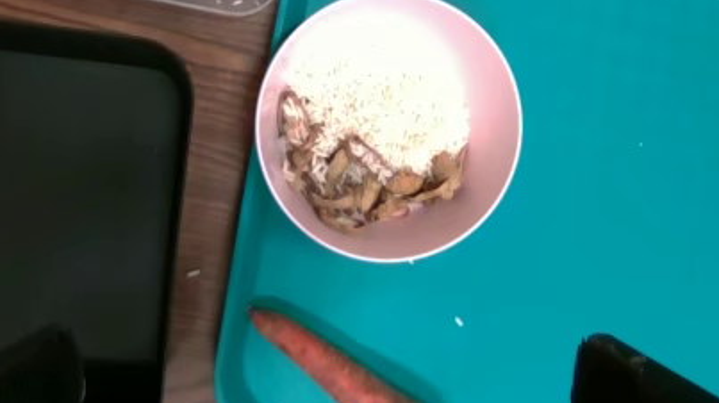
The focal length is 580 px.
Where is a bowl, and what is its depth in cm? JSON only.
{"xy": [413, 238], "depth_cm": 27.1}
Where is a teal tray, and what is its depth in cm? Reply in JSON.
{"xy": [703, 59], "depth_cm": 32.5}
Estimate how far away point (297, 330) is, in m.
0.291
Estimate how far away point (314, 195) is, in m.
0.275
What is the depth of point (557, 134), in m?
0.315
